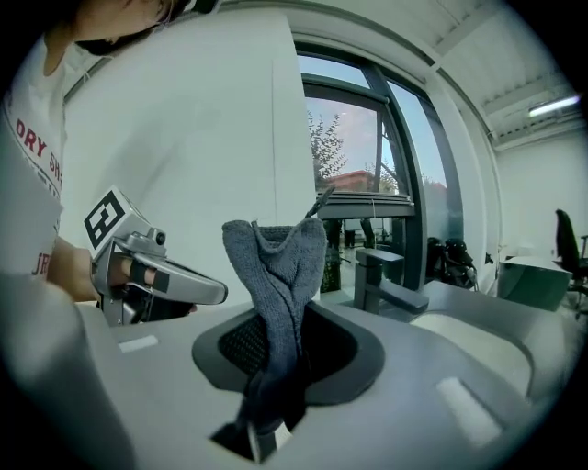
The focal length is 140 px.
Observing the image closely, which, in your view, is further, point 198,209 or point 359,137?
point 359,137

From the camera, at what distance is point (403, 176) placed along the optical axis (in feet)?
2.30

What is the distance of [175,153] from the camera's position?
218 mm

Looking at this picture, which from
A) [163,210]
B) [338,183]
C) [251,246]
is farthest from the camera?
[338,183]

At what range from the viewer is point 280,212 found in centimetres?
25.5

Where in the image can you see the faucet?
(387,285)

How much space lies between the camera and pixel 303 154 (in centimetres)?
26.3

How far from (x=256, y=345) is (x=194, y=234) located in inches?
9.04

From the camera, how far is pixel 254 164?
0.25 m

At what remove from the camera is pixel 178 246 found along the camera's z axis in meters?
0.22

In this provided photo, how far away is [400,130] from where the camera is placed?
68.4 centimetres

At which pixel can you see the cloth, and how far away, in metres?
(275, 274), 0.086 metres

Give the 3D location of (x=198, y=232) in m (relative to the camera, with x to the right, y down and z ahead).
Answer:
(-0.171, 0.003, 0.230)

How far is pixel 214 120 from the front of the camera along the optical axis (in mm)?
230

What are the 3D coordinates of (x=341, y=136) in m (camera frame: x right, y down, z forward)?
(0.273, -0.513, 0.639)

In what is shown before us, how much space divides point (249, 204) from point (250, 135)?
0.15m

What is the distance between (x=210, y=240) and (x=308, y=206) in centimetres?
19.5

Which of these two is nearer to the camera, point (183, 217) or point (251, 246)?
point (251, 246)
